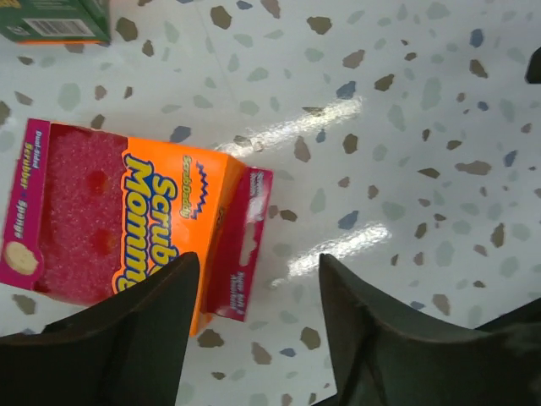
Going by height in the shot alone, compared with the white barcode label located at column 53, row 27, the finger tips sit lower.
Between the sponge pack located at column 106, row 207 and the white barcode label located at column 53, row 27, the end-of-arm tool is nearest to the sponge pack.
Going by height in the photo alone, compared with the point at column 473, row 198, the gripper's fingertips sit lower.
